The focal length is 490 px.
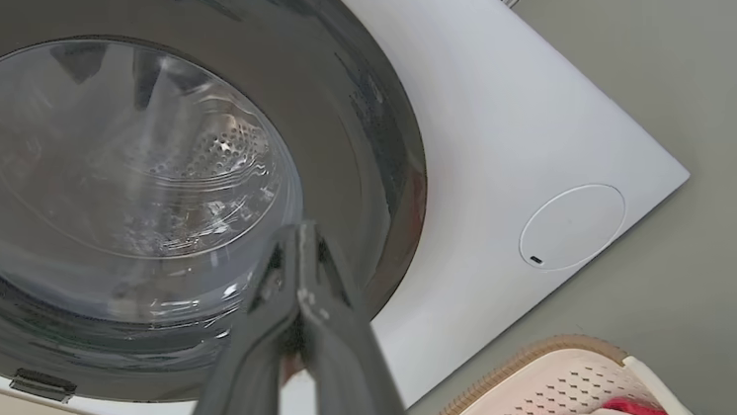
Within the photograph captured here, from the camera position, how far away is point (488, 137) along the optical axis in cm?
39.8

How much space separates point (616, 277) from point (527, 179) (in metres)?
0.178

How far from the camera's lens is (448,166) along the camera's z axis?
403mm

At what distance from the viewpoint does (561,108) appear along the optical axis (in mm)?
397

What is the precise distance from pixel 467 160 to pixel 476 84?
0.065 m

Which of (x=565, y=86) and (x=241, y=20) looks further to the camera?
(x=565, y=86)

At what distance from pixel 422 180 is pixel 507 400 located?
0.646 feet

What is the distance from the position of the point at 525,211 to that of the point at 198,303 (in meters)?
0.318

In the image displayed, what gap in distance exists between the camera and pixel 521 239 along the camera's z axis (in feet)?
1.553

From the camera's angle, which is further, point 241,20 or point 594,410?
point 594,410

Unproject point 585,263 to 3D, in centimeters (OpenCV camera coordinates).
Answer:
(20.7, 5.2, 51.1)

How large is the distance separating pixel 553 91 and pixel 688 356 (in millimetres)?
265

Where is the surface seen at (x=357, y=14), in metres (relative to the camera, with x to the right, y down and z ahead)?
(-0.006, -0.124, 0.304)

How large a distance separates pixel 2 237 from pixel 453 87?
390mm

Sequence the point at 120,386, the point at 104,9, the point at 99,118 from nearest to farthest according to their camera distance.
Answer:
1. the point at 104,9
2. the point at 99,118
3. the point at 120,386

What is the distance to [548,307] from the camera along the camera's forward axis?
0.566 meters

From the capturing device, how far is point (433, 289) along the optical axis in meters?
0.488

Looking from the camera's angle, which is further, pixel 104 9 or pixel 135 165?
pixel 135 165

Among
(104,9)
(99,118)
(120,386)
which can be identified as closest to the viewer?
(104,9)

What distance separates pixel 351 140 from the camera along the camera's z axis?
0.327 metres

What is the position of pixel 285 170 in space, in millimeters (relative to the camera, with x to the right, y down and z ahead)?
(-63, -27, 363)

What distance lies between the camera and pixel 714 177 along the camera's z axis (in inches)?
19.75

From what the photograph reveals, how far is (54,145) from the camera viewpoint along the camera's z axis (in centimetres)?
35.0
